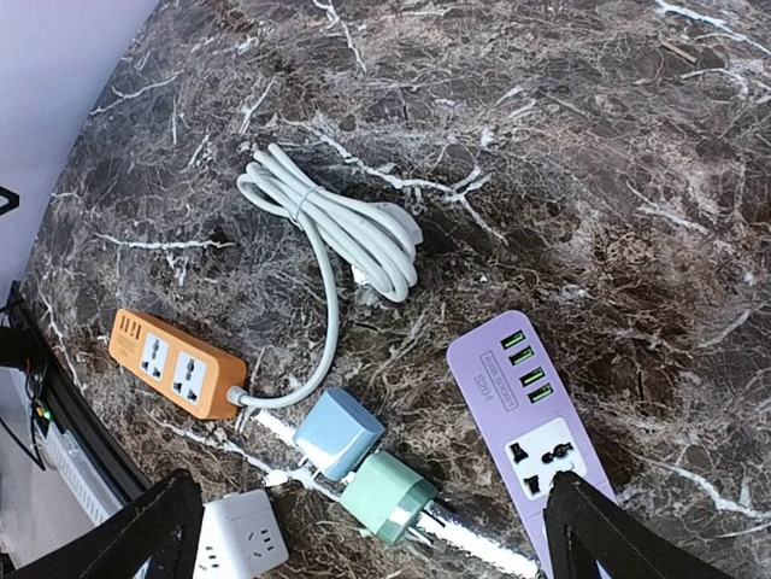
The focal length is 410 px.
Could you work out the distance between the green plug seen at [387, 495] and the purple power strip seen at [512, 389]?
A) 9.2 cm
B) 16.3 cm
C) 29.0 cm
D) 5.2 cm
A)

Estimate the blue plug seen at [339, 433]'s real width, not how big it looks in the image.
A) 2.9 cm
B) 2.0 cm
C) 6.1 cm
D) 4.2 cm
D)

Give me the direct distance from the blue plug seen at [339, 433] to the orange plastic power strip seen at [186, 368].
A) 3.8 cm
B) 7.3 cm
C) 13.8 cm
C)

please estimate depth for the orange plastic power strip seen at [186, 368]
A) 13.5 cm
B) 63.0 cm
C) 29.1 cm
C)

